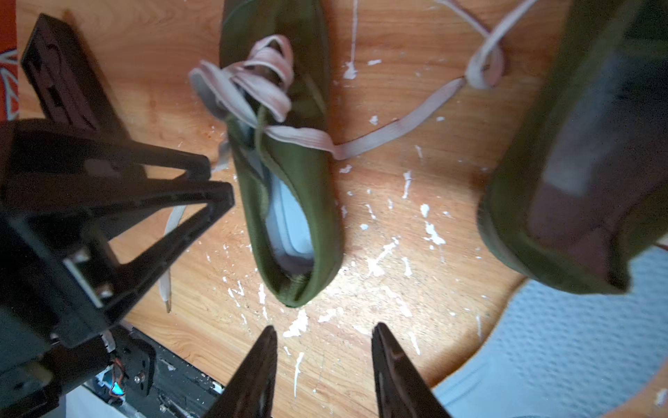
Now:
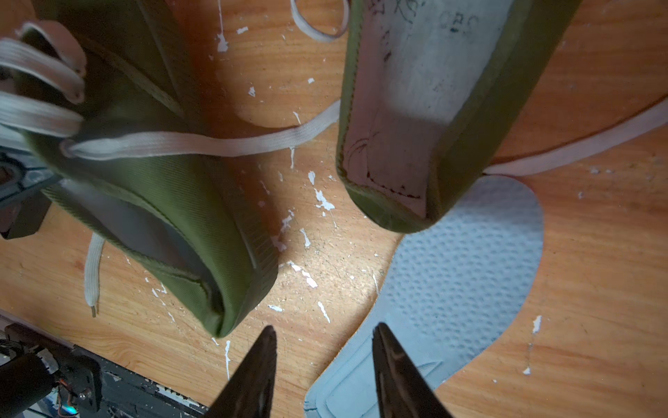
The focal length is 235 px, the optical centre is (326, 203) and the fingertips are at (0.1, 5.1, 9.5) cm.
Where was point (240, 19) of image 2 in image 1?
[374, 52]
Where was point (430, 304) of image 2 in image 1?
[541, 356]
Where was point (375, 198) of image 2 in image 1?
[557, 258]
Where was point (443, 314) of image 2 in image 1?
[555, 369]
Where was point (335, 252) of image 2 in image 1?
[437, 286]
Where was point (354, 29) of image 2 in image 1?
[573, 87]
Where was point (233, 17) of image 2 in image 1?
[367, 49]
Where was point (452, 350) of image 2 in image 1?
[563, 408]
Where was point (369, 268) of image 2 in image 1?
[473, 308]
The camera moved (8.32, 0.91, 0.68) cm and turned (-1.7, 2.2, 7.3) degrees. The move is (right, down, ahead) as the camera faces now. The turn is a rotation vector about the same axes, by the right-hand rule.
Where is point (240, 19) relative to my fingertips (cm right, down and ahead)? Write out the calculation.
Match in image 1: (374, 52)
Lens distortion: small
Corrected for the turn = (374, 52) rotated by (1.7, -2.2, -7.3) degrees = (345, 38)
Shift in x = 345 - 240 = 105 px
Pixels from centre = 345 - 326 = 19 px
Depth = (focal length · move right - pixels from centre · move ahead) / shift = (235 · 8.32 - 19 · 0.68) / 105 = (1955.2 - 12.92) / 105 = 1942.28 / 105 = 18.5 cm
Right of the camera ≈ -6.9 cm
Down from the camera ≈ -13.5 cm
Offset = (right, down, depth) - fingertips = (-6.9, -13.5, 18.5) - (0.1, 5.1, 9.5) = (-7.0, -18.6, 9.0) cm
Is that point where the fingertips would close? no
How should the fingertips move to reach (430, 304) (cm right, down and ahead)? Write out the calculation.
Match in image 1: (541, 356)
Lens distortion: small
Corrected for the turn = (541, 356) rotated by (1.7, -2.2, -7.3) degrees = (538, 315)
Shift in x = 538 - 430 = 108 px
Pixels from centre = 538 - 326 = 212 px
Depth = (focal length · move right - pixels from centre · move ahead) / shift = (235 · 8.32 - 212 · 0.68) / 108 = (1955.2 - 144.16) / 108 = 1811.04 / 108 = 16.8 cm
Right of the camera ≈ 7.5 cm
Down from the camera ≈ 6.8 cm
Offset = (right, down, depth) - fingertips = (7.5, 6.8, 16.8) - (0.1, 5.1, 9.5) = (7.4, 1.7, 7.3) cm
Is that point where the fingertips would close? no
